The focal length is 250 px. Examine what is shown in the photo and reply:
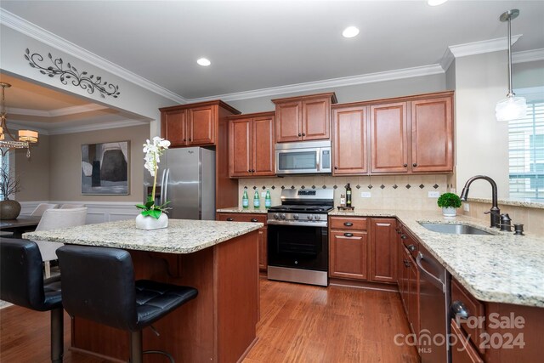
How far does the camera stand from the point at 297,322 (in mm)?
2193

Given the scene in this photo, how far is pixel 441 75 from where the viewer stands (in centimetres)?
315

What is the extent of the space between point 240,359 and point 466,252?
1512 millimetres

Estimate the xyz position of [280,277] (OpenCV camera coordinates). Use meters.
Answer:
(0.10, 1.21, 3.14)

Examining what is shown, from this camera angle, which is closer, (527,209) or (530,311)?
(530,311)

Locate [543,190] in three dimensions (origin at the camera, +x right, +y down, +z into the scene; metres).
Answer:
(2.82, 0.09, 2.59)

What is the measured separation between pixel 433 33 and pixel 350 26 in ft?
2.83

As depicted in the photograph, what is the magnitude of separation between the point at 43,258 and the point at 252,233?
301 cm

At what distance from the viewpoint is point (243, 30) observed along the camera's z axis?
2.40 meters

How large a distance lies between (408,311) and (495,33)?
9.13ft

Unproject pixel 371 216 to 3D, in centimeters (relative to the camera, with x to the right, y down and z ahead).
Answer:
(112, 39, 282)

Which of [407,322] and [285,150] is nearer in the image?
[407,322]

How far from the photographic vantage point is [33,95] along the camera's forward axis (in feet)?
13.2

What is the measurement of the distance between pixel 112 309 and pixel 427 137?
328cm

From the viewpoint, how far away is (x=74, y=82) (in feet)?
8.78

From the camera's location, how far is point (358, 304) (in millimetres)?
2529

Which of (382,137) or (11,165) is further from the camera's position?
(11,165)

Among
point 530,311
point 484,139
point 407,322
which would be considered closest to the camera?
point 530,311

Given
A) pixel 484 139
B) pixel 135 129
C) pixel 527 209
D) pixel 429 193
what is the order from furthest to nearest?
pixel 135 129
pixel 429 193
pixel 484 139
pixel 527 209

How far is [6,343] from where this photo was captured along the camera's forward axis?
1911 millimetres

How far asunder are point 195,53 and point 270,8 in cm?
109

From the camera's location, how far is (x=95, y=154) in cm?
527

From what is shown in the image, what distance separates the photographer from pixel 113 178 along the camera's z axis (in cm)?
506
